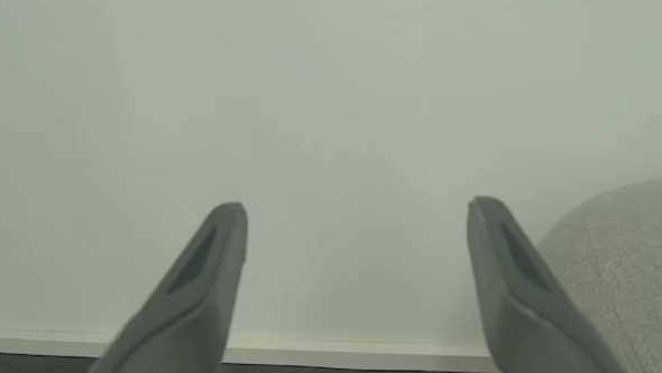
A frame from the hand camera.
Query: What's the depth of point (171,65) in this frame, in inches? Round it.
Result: 19 inches.
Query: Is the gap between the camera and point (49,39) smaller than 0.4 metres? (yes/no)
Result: No.
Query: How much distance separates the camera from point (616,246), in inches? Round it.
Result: 11 inches.
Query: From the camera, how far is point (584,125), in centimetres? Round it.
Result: 46 centimetres.
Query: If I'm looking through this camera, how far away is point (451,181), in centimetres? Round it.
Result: 50 centimetres.
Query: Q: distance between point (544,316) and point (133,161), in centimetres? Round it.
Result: 52 centimetres.
